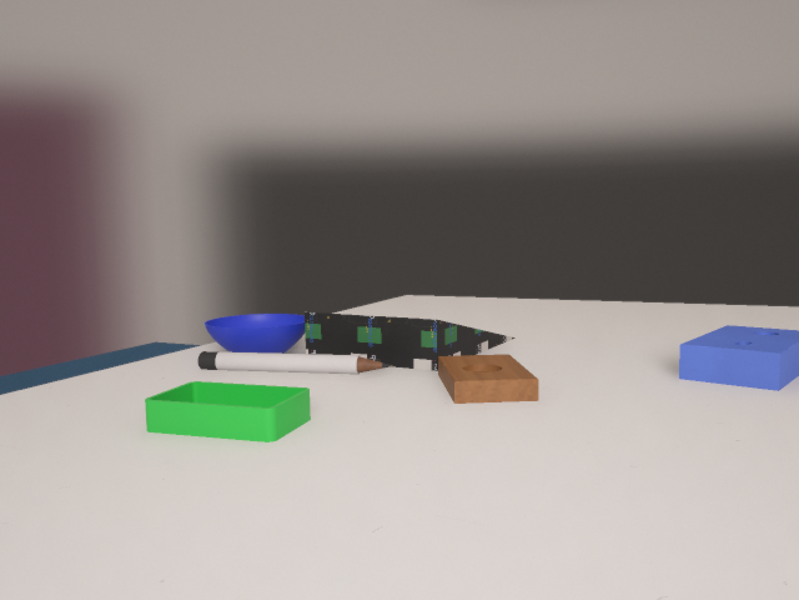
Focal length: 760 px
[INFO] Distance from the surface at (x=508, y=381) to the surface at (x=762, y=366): 15.7 cm
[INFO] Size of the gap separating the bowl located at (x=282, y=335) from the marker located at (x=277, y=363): 2.6 cm
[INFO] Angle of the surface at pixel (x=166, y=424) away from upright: 0 deg
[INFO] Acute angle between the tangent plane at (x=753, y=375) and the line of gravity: 0 deg
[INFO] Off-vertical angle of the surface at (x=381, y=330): 0 deg
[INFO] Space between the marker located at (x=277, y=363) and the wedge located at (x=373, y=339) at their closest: 2.5 cm
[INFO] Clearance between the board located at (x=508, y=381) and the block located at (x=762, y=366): 10.3 cm
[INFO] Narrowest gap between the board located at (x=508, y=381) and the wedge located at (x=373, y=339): 1.4 cm
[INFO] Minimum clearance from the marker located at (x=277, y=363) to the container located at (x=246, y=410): 10.2 cm
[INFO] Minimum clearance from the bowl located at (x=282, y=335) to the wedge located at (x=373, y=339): 0.9 cm
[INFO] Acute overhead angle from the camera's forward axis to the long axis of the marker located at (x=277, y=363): 77 deg
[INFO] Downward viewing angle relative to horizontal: 6 deg
